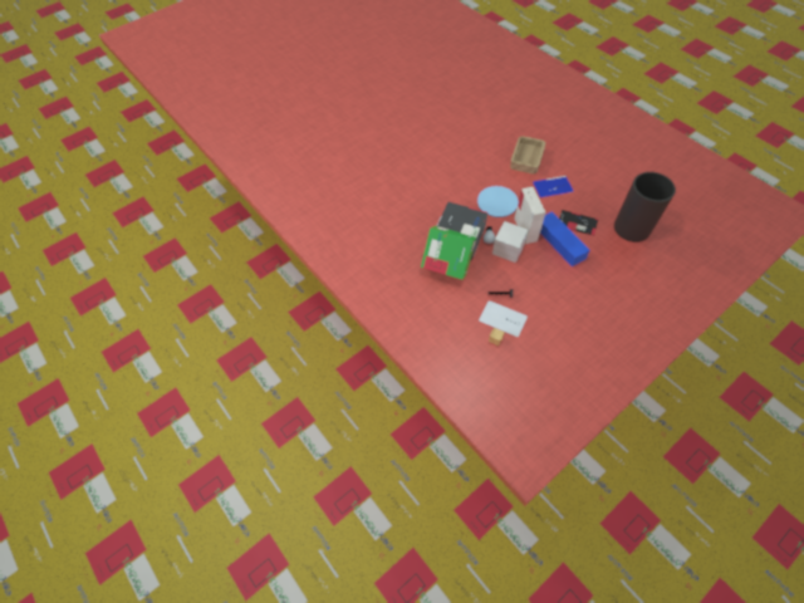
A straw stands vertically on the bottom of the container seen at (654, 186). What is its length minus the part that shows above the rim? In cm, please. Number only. 13
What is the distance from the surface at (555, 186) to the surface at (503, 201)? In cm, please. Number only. 14
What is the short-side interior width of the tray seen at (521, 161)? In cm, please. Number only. 6
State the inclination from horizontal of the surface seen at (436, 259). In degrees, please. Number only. 49
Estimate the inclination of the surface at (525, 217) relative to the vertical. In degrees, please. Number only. 0
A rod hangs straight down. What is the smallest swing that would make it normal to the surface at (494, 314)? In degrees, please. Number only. 0
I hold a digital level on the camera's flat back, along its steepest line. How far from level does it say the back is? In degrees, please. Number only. 32
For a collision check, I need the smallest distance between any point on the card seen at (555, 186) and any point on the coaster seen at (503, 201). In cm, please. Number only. 5
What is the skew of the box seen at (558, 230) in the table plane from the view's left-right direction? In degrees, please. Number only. 60
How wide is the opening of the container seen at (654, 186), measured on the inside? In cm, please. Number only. 8
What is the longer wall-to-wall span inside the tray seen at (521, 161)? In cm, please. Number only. 9
